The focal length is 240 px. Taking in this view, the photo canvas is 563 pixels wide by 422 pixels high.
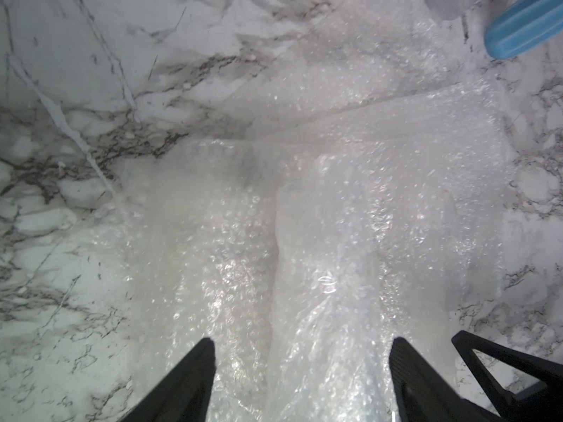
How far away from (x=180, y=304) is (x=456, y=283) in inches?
13.01

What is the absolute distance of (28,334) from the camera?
17.7 cm

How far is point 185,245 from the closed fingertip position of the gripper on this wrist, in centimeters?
14.3

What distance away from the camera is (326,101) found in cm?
24.1

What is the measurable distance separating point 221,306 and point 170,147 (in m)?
0.134

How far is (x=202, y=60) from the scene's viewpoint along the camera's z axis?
0.687 ft

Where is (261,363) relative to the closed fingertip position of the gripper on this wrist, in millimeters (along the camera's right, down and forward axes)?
(-25, 83, 128)

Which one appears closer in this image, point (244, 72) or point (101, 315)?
point (101, 315)

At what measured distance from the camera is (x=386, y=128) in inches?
10.25

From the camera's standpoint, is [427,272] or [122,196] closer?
[122,196]

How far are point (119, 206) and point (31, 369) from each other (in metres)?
0.119

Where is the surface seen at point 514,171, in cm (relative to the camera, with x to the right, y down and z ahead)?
(35.2, -5.5, 32.9)

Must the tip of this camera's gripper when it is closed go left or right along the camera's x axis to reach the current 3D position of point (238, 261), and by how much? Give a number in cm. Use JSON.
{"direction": "left", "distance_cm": 4.5}

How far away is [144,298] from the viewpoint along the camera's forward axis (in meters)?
0.197

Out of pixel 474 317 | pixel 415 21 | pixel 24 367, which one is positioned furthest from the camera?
pixel 474 317

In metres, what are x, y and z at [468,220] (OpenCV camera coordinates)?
(0.252, 0.012, 0.300)

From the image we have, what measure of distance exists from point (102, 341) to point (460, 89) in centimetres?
45.4

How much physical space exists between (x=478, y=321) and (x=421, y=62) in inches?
13.15

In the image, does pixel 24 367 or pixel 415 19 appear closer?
pixel 24 367

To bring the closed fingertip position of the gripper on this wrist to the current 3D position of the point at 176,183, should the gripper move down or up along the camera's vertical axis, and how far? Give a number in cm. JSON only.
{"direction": "up", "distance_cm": 7.3}

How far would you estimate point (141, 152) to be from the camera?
196 mm

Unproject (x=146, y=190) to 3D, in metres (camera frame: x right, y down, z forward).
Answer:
(-0.106, -0.015, 0.197)

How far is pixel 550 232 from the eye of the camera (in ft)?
1.179

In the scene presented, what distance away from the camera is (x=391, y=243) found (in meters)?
0.263

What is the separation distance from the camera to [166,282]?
0.659 ft

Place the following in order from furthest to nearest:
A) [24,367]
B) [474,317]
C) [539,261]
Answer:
[539,261] > [474,317] > [24,367]

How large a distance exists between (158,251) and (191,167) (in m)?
0.070
